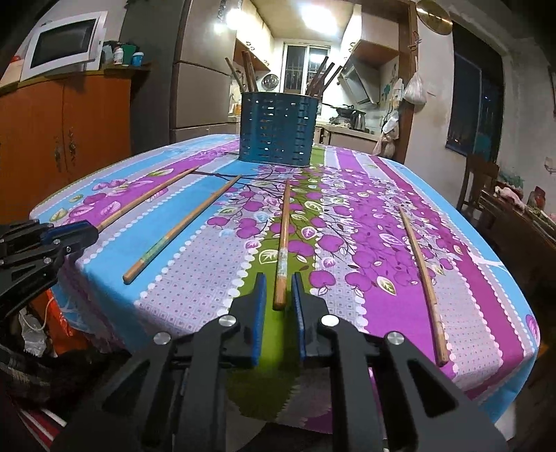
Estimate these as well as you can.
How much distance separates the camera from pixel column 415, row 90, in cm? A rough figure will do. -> ~103 centimeters
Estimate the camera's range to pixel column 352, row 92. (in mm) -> ~2366 millimeters
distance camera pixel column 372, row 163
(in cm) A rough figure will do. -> ~57 centimeters
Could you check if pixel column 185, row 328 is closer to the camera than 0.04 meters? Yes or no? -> no
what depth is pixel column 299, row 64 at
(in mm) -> ~2827 millimeters
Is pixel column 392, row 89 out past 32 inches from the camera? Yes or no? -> yes
